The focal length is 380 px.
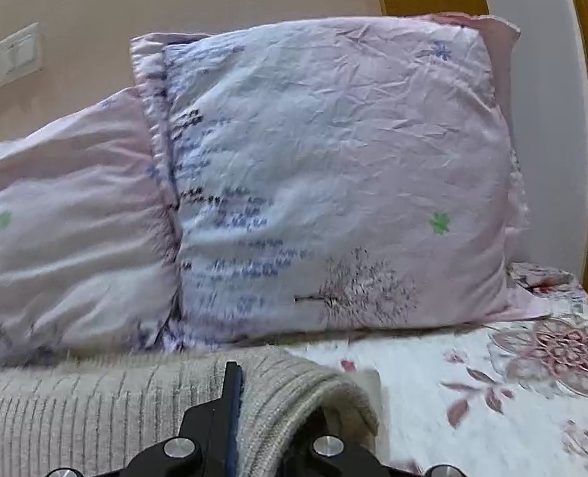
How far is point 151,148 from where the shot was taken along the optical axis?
42.6 cm

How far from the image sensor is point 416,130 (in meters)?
0.368

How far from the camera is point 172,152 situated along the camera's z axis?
43.6 cm

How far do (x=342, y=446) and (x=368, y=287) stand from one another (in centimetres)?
32.4

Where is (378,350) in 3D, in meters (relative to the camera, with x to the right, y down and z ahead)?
(0.093, 0.119, 0.392)

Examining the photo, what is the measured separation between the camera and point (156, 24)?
1.427 feet

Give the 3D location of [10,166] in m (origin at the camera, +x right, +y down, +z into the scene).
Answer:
(-0.342, -0.100, 0.367)

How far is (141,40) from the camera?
43.2 centimetres

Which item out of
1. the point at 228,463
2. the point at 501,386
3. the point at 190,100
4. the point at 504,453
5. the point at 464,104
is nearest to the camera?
the point at 228,463

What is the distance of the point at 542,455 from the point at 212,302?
0.365m

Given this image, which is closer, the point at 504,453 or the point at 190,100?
the point at 504,453

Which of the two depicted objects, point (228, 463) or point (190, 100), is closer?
point (228, 463)

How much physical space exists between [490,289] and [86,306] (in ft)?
1.555

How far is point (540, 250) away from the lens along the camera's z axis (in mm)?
518

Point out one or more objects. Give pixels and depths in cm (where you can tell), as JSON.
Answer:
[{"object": "garment", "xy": [20, 419]}, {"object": "switch plate", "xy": [7, 58], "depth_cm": 43.4}, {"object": "bedspread", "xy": [562, 432], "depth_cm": 23.2}]

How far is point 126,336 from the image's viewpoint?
39.7cm

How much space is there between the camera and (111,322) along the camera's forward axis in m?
0.389

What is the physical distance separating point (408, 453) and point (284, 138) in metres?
0.313
